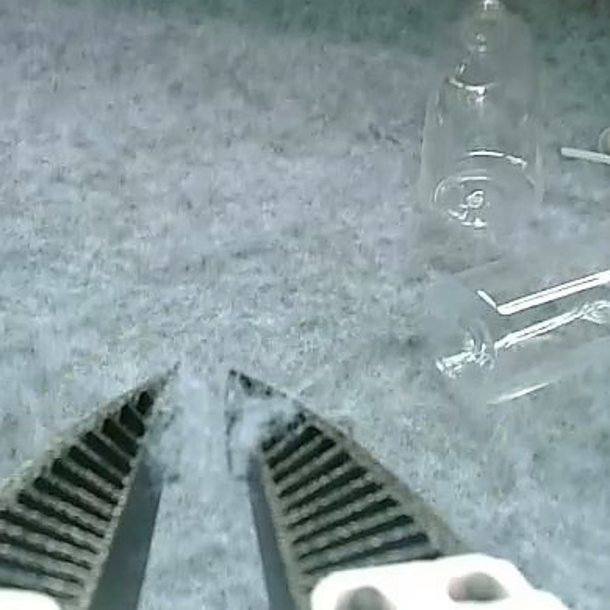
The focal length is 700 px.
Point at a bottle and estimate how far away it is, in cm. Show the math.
Pixel: (513, 322)
Opposite edges: (559, 244), (598, 359)
Apparent size = √((598 − 559)² + (359 − 244)²) = 121 px
True size ≈ 4.7 cm
Depth = focal length × true size / apparent size = 700 × 4.7 / 121 = 27.2 cm
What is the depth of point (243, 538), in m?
0.200
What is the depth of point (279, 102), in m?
0.295
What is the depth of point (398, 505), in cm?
9.3
